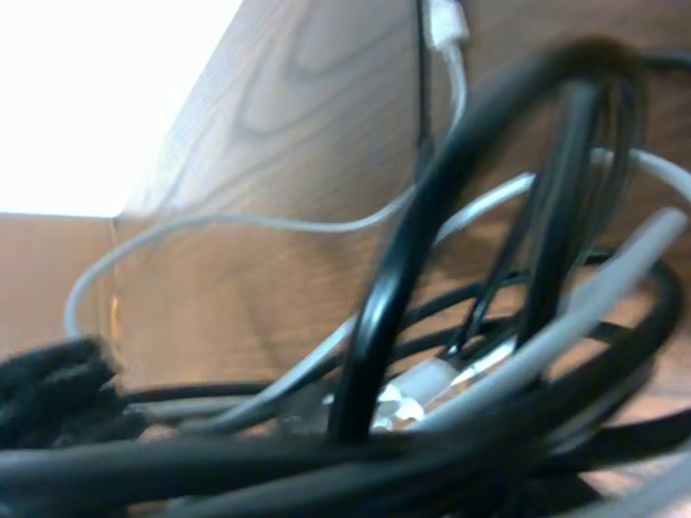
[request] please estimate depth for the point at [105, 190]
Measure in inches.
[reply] 27.8
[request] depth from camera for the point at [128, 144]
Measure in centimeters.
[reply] 58.4
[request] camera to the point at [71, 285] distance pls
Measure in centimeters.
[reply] 74.1
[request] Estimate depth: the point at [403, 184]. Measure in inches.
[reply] 8.1
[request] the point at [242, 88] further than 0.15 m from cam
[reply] Yes
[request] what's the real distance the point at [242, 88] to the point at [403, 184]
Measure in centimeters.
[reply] 20.8
